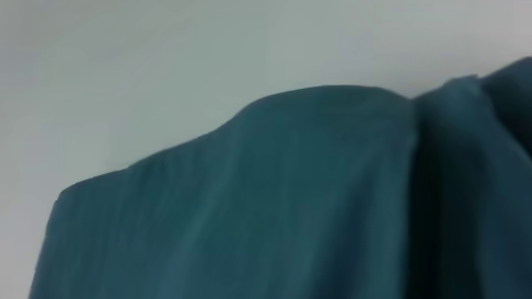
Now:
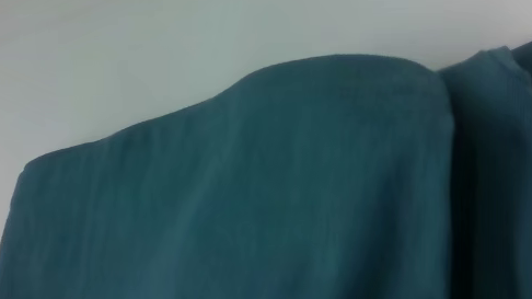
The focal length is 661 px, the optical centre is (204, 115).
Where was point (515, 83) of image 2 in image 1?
[477, 107]
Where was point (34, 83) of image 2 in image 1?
[69, 117]
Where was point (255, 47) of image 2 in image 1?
[263, 79]
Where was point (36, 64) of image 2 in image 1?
[71, 99]
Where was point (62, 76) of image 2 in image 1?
[94, 109]
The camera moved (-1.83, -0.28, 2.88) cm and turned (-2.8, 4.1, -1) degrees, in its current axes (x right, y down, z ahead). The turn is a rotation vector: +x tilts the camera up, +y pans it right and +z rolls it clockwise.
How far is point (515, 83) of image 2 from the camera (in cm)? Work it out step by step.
In image 1: (477, 107)
Lens distortion: small
Corrected for the turn = (477, 107) rotated by (2.8, -4.1, 1) degrees = (424, 80)
Disparity in x = 424 − 515 = -91 px
Pixels from centre = 424 − 204 = 220 px
Depth = (focal length × move right − pixels from centre × move ahead) / disparity = (661 × (-1.83) − 220 × 2.88) / (-91) = (-1209.63 − 633.6) / (-91) = -1843.23 / (-91) = 20.3 cm
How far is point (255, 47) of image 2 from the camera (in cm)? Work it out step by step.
In image 1: (263, 79)
Lens distortion: small
Corrected for the turn = (263, 79) rotated by (2.8, -4.1, 1) degrees = (217, 47)
Disparity in x = 217 − 255 = -38 px
Pixels from centre = 217 − 204 = 13 px
Depth = (focal length × move right − pixels from centre × move ahead) / disparity = (661 × (-1.83) − 13 × 2.88) / (-38) = (-1209.63 − 37.44) / (-38) = -1247.07 / (-38) = 32.8 cm
